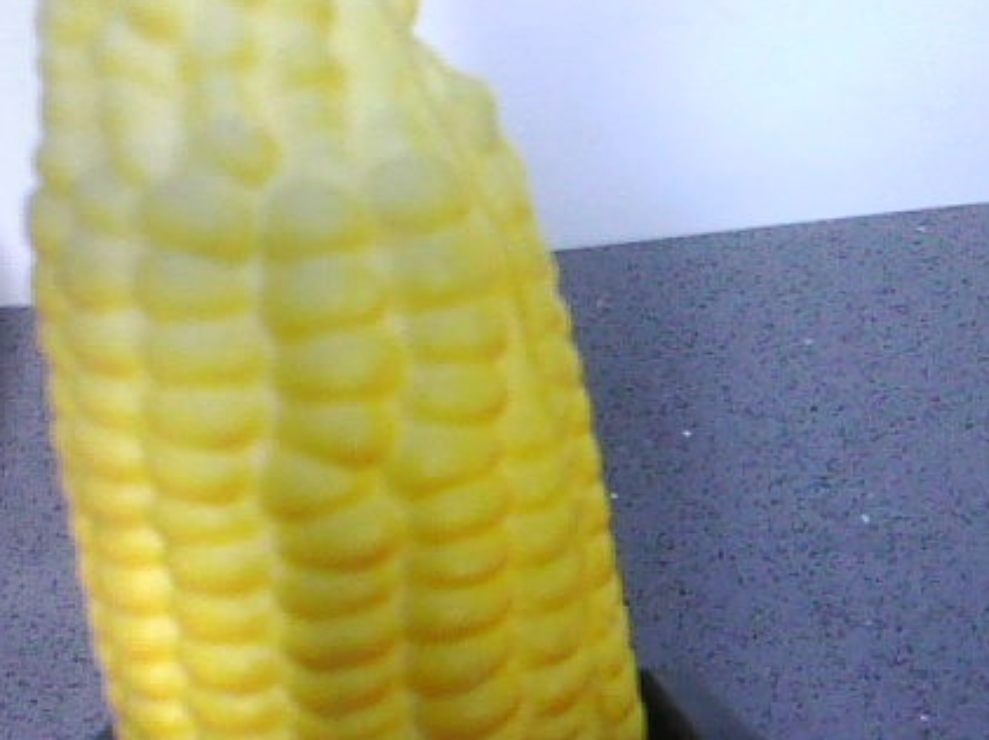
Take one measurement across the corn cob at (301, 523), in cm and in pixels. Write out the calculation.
Real size ≈ 4.2 cm
Edge pixels: (80, 559), (602, 474)
Apparent size = √((602 - 80)² + (559 - 474)²) = 529 px
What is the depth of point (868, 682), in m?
0.42
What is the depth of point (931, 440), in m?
0.47
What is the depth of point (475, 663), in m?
0.09
